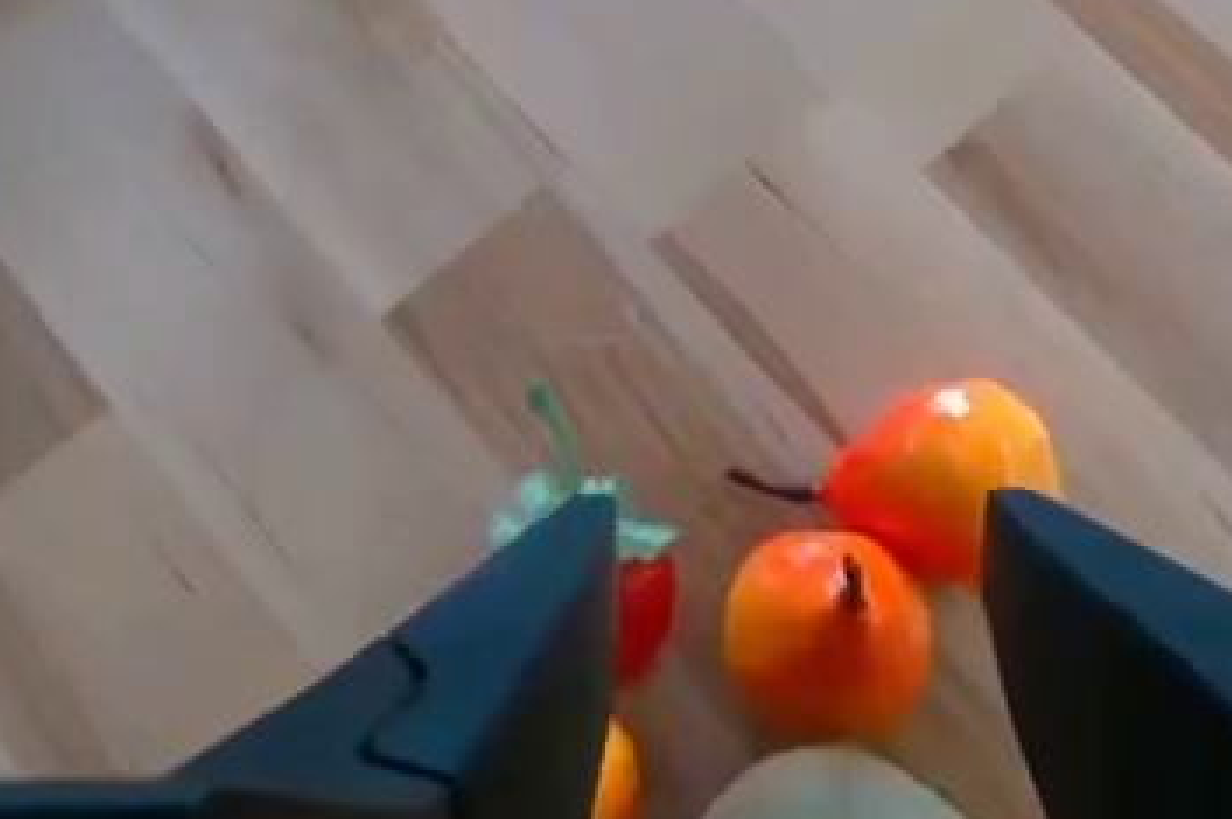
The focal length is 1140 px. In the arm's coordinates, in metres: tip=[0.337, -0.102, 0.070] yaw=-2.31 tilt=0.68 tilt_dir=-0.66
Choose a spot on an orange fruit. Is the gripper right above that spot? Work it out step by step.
Orange fruit: at (824, 621)
Spot straight below the gripper: (812, 580)
Offset right in the picture ≈ 0.001 m
Offset up in the picture ≈ -0.006 m
Picture right, in the arm's axes = (cos(yaw), sin(yaw)) = (cos(-2.31), sin(-2.31)) = (-0.674, -0.739)
Picture up, in the arm's axes = (-sin(yaw), cos(yaw)) = (0.739, -0.674)
Move = offset right × picture right + offset up × picture up = 0.001 × (-0.674, -0.739) + (-0.006) × (0.739, -0.674) = (-0.005, 0.003) m
Goal = tip + move = (0.337, -0.102) + (-0.005, 0.003) = (0.332, -0.099) m
Length of the move = √((-0.005)² + 0.003²) = 0.006 m
Lined up (within 0.02 m)? 0.006 < 0.02, so yes
